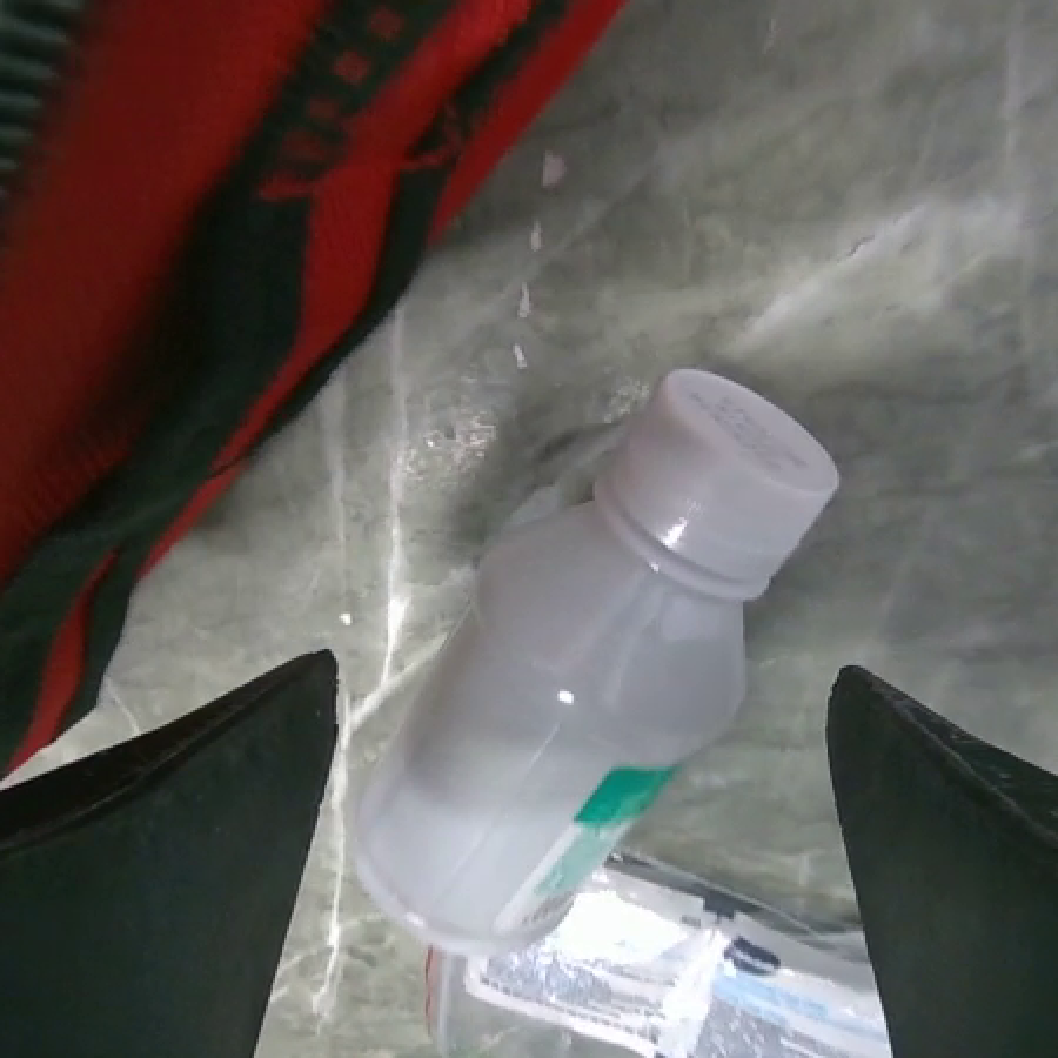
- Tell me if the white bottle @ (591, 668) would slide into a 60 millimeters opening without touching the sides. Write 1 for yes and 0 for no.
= 1
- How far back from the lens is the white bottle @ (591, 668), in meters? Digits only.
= 0.127
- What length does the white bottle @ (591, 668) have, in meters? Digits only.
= 0.104
